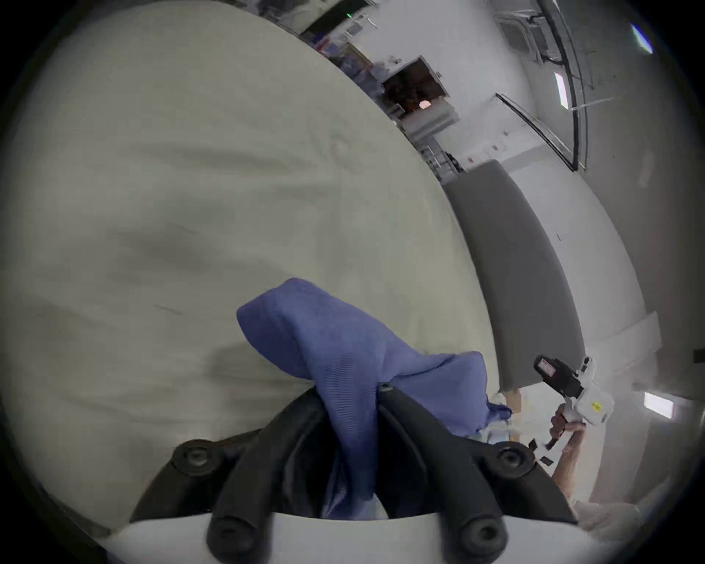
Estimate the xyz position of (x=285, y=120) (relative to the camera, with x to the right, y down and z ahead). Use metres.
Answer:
(-0.090, -0.217, 0.216)

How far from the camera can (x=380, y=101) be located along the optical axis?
16.713 feet

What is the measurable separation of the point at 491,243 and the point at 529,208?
0.349 meters

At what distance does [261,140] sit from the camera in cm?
17.6

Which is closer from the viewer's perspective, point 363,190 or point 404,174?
point 363,190

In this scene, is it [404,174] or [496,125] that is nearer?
[404,174]

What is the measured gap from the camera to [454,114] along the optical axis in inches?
171.51

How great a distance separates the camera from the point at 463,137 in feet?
19.297

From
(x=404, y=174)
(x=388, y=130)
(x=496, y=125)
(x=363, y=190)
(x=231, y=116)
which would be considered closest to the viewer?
(x=231, y=116)

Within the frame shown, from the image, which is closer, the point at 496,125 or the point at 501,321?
the point at 501,321

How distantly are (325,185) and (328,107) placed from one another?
0.901 feet

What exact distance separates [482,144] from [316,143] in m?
9.338

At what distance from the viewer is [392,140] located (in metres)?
0.663

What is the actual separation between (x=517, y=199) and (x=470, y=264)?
1.936ft

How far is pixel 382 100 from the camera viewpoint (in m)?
5.192

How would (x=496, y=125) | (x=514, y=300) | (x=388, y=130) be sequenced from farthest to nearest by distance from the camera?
(x=496, y=125) → (x=514, y=300) → (x=388, y=130)

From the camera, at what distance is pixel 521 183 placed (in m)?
5.434

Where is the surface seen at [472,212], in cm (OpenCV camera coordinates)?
(79.5, -47.2, 120.1)

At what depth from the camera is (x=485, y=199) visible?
3.747 feet

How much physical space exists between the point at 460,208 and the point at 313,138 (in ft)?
4.389

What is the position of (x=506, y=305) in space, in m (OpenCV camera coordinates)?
(0.824, 0.121, 0.924)

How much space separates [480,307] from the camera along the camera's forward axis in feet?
2.740

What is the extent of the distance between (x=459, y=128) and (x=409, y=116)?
197.0 cm
